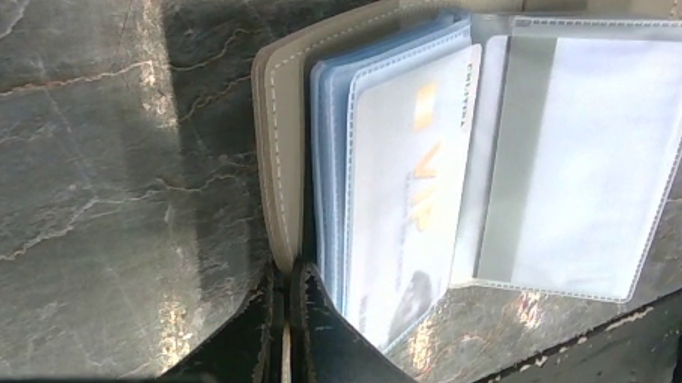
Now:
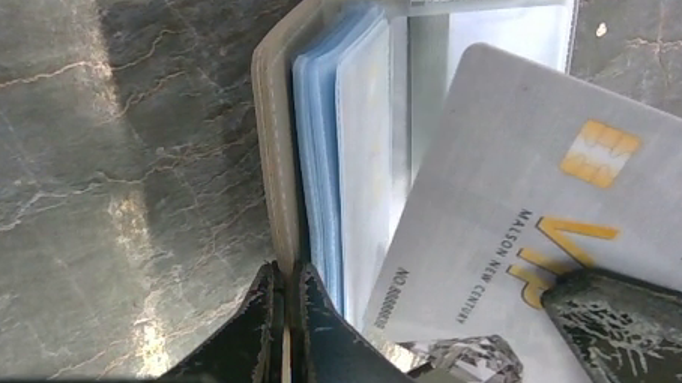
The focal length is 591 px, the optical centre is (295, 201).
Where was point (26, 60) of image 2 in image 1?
[90, 57]
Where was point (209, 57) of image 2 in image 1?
hidden
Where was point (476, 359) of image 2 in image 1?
out of view
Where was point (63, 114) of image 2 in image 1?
[125, 117]
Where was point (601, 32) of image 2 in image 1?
out of view
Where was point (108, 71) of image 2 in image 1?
[176, 71]
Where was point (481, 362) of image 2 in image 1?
out of view
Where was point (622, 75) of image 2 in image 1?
out of view
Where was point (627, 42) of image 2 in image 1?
out of view
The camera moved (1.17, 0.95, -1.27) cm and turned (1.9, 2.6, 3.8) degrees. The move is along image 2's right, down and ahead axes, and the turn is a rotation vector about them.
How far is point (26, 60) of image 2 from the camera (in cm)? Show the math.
In image 1: (90, 57)
Lens distortion: small
Corrected for the turn = (90, 57) rotated by (-1.9, -2.6, -3.8) degrees = (52, 90)
Shift in y = 90 - 60 = 30 px
Pixels from centre = 90 - 201 = -111 px
Depth = (focal length * move down - pixels from centre * move ahead) / shift = (591 * 0.95 - (-111) * (-1.27)) / 30 = (561.45 - 140.97) / 30 = 420.48 / 30 = 14.0 cm
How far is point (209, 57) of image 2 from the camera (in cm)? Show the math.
In image 1: hidden, so can't triangulate
Estimated depth ~ 16.2 cm
